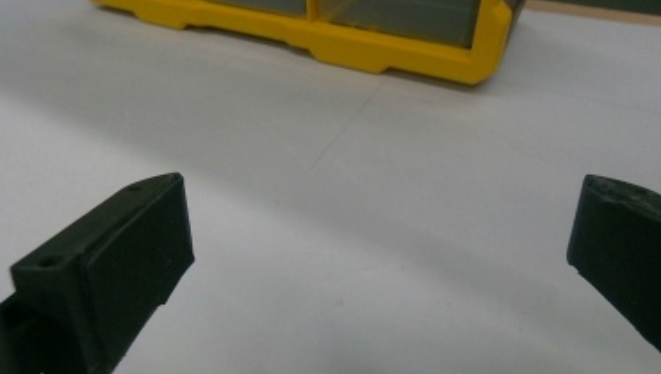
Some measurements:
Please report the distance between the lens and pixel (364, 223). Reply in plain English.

The range from the camera to pixel (364, 223) is 17.9 centimeters.

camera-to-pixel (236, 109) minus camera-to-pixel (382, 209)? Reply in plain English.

Depth-wise, pixel (236, 109) exceeds pixel (382, 209) by 6.8 centimeters.

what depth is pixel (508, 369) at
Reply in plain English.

The distance between the camera and pixel (508, 369) comes out to 13.1 centimeters.

